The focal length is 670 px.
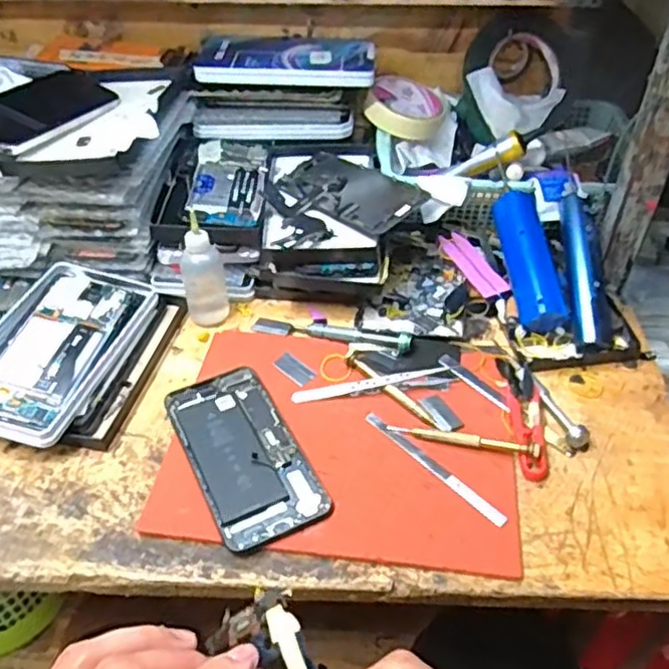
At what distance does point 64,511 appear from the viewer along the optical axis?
46.5 cm

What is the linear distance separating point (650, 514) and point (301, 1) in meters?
0.559

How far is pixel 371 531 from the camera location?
1.471 ft

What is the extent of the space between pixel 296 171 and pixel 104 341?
25.6cm

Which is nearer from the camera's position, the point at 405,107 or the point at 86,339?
the point at 86,339

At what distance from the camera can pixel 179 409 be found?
518 millimetres

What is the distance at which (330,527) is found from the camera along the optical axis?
452 mm

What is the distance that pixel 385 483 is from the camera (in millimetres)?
475

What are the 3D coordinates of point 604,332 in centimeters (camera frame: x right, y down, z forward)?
(22.1, -0.1, 54.8)

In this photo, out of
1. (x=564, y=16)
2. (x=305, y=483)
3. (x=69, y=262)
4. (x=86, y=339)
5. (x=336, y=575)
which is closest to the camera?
(x=336, y=575)

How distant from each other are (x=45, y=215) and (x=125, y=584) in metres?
0.332

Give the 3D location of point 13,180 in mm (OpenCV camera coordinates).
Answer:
(-274, -132, 571)

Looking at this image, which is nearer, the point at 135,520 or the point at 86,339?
the point at 135,520

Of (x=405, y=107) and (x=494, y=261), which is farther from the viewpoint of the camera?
(x=405, y=107)

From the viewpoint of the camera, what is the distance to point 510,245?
1.935 feet

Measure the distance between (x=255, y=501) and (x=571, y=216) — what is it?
0.372 meters

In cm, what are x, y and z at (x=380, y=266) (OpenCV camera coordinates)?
(4.0, -5.9, 58.3)

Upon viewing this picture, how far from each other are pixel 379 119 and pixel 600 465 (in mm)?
411

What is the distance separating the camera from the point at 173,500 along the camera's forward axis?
46.4 cm

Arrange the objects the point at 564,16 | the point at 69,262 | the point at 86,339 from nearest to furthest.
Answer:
the point at 86,339
the point at 69,262
the point at 564,16

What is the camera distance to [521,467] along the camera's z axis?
48.3cm

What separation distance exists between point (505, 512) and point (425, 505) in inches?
2.16

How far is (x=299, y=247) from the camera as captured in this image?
0.590m
